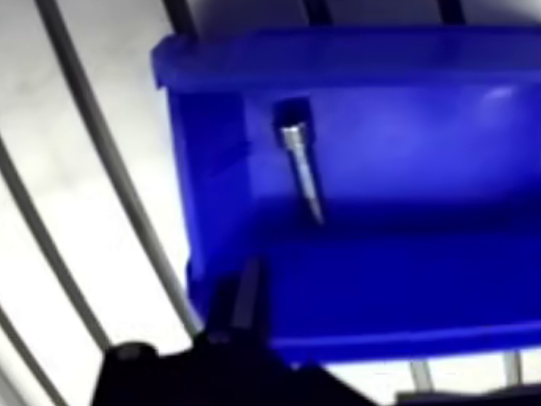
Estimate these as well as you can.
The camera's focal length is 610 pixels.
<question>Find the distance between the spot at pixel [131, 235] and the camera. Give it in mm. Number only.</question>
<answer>266</answer>
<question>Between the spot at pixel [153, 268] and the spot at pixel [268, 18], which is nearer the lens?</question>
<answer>spot at pixel [268, 18]</answer>
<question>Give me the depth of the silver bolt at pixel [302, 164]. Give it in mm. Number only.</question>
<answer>240</answer>
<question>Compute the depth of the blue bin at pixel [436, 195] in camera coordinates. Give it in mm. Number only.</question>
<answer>253</answer>
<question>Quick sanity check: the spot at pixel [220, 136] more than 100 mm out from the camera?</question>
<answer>yes</answer>
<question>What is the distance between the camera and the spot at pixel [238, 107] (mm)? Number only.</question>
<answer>232</answer>
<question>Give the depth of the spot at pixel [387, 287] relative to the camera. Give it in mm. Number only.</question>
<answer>226</answer>
